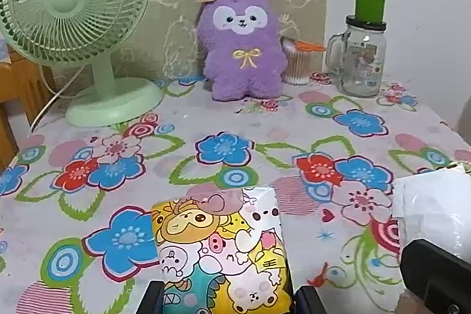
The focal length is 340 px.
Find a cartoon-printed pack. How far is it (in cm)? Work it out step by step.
Pixel: (221, 247)
Edge pixels: (164, 288), (287, 285)
Span in pixels = sqrt((287 - 164)**2 + (288 - 285)**2) = 123 px
Real span ~ 4.1 cm
Distance from the camera = focal length * real span / span in pixels = 340 * 4.1 / 123 = 11.3 cm
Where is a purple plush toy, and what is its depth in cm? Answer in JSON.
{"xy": [246, 61], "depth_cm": 50.9}
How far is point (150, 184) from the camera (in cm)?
37.8
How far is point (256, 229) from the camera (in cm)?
12.2
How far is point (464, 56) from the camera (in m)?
0.646
